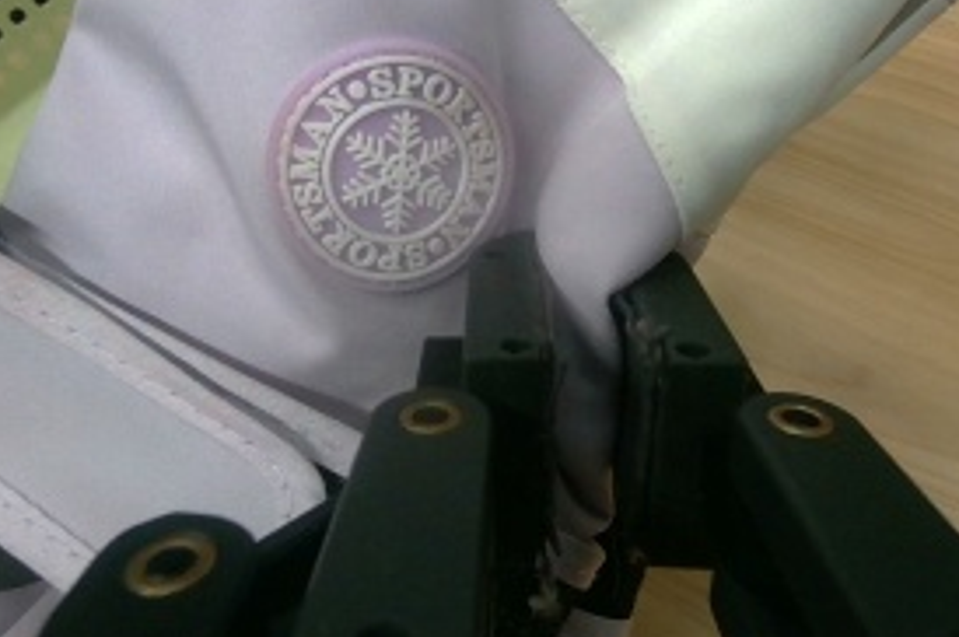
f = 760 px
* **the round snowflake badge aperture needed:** 30 millimetres
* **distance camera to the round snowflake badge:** 95 millimetres
